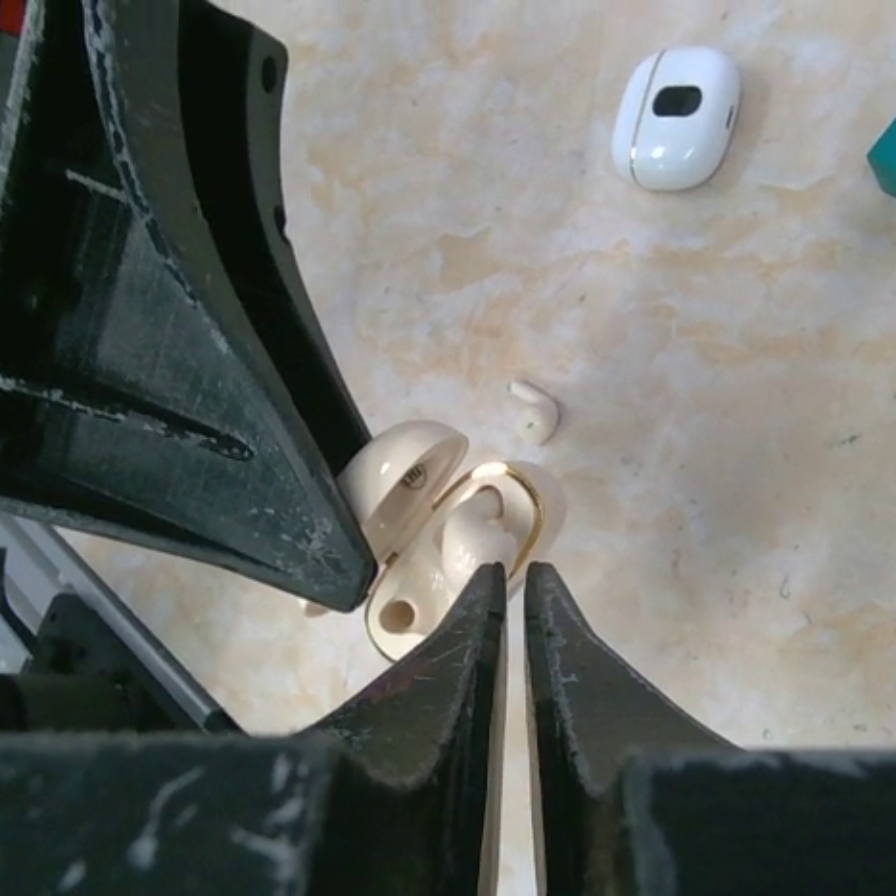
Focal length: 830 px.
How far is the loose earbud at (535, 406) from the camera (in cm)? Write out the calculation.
Physical size ≈ 2.5 cm
Edges: (530, 383), (545, 443)
Apparent size = √((545 - 530)² + (443 - 383)²) = 62 px
Depth = focal length × physical size / apparent size = 830 × 2.5 / 62 = 33.5 cm
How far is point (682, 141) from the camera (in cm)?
30.0
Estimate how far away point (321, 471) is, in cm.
16.0
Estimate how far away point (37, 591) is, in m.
0.50
